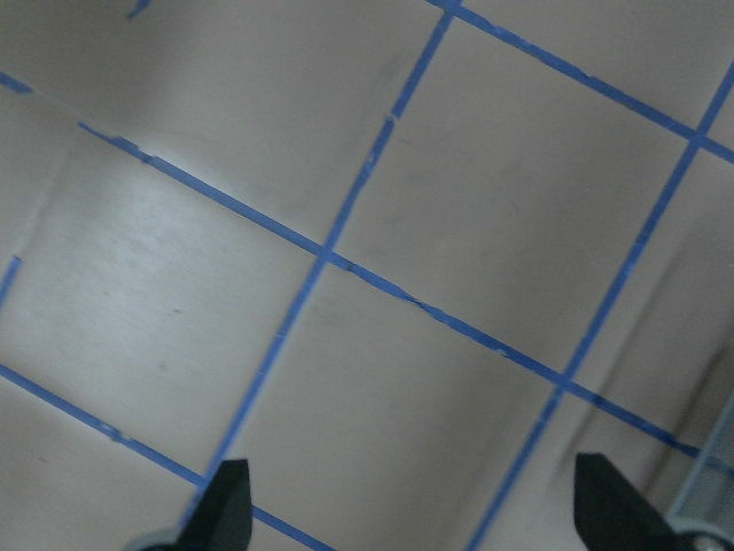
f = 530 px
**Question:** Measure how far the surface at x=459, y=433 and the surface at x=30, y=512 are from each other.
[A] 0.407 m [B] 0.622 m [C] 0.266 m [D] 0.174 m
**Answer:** [A]

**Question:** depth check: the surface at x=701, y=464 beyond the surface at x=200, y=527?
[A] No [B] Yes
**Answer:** [B]

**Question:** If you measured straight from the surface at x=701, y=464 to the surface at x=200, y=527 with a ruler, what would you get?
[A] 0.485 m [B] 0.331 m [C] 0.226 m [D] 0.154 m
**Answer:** [A]

